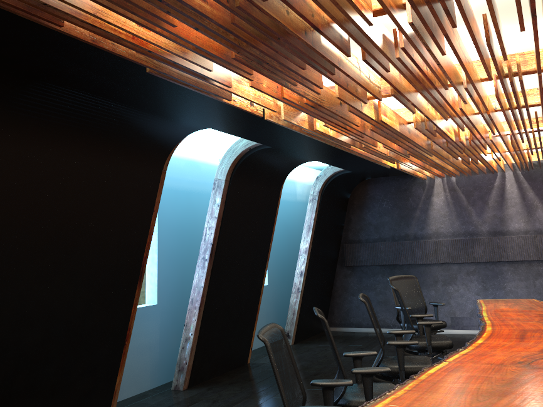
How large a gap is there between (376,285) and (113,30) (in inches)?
372

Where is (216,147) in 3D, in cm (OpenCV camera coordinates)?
(-95, -97, 951)

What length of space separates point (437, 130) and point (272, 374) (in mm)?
4246

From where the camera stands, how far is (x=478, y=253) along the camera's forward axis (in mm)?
10591

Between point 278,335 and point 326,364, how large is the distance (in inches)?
197

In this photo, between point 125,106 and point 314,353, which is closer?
point 125,106

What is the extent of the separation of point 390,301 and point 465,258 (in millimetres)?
1710

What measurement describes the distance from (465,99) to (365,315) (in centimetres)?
753

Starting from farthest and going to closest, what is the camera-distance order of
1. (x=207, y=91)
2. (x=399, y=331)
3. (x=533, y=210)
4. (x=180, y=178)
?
(x=533, y=210) > (x=180, y=178) > (x=399, y=331) > (x=207, y=91)

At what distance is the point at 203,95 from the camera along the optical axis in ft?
15.3

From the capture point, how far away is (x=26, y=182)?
15.4 ft

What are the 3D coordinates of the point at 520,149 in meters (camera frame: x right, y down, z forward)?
(3.46, -0.74, 7.58)

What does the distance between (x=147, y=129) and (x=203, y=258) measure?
2.48 metres

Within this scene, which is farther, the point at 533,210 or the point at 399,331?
the point at 533,210

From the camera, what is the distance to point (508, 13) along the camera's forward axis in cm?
440

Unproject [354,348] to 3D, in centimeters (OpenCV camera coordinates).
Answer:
(142, 243, 984)

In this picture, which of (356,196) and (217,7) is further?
(356,196)

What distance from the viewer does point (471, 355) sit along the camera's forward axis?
463 centimetres

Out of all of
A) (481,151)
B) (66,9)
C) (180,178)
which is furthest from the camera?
(180,178)

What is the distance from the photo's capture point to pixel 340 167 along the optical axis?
9500 mm

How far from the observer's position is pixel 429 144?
7.44m

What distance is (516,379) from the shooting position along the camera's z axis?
3825 mm

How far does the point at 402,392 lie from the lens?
3.64 meters
